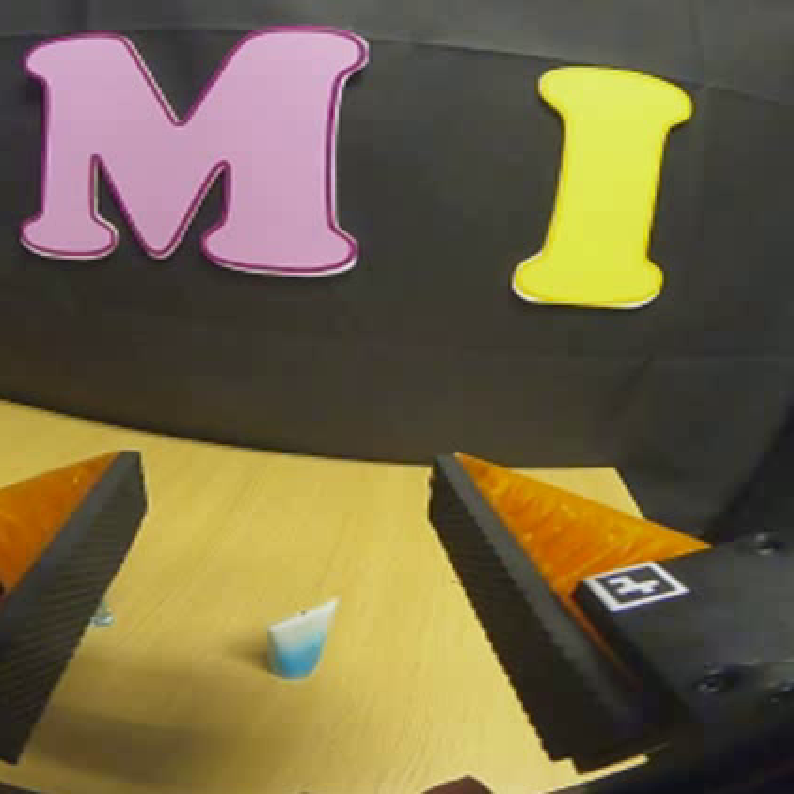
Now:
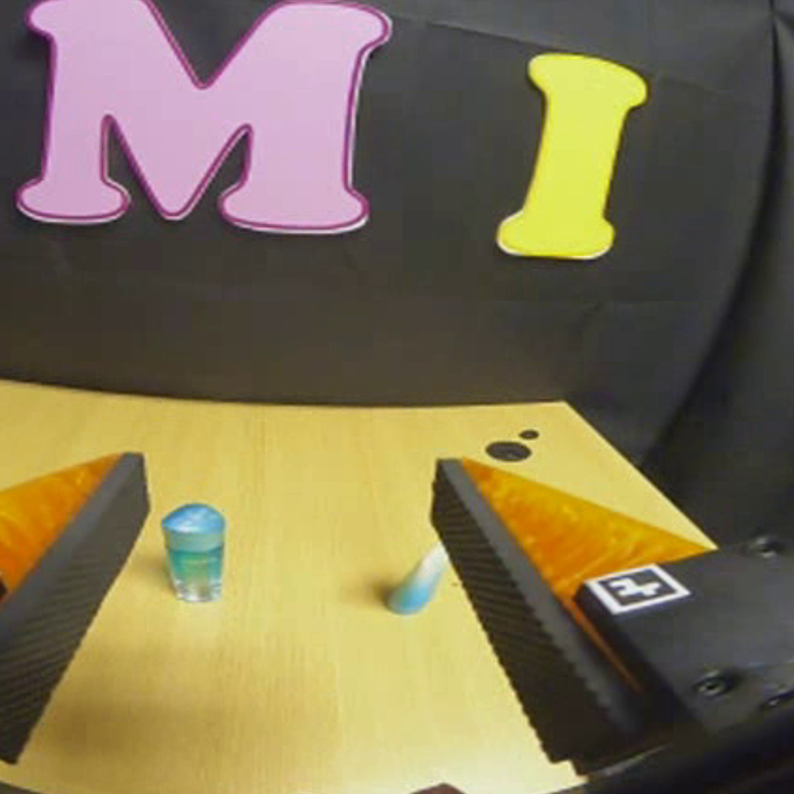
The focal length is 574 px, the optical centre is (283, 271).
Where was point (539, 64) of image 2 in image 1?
[551, 81]
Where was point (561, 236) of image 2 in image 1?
[593, 280]
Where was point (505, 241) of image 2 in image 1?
[522, 287]
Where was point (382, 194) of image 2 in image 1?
[374, 233]
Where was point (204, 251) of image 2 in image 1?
[194, 290]
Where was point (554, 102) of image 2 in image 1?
[573, 123]
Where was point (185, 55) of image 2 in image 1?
[163, 93]
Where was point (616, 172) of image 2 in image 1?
[659, 203]
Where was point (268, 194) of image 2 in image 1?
[249, 233]
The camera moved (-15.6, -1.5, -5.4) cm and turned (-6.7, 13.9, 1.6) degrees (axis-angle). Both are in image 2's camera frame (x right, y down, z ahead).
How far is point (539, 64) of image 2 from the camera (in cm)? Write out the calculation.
Match in image 1: (551, 81)
Lens distortion: too large to triangulate
Depth ≈ 57.1 cm
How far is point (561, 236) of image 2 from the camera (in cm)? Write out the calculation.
Match in image 1: (593, 280)
Lens distortion: too large to triangulate
Depth ≈ 65.2 cm
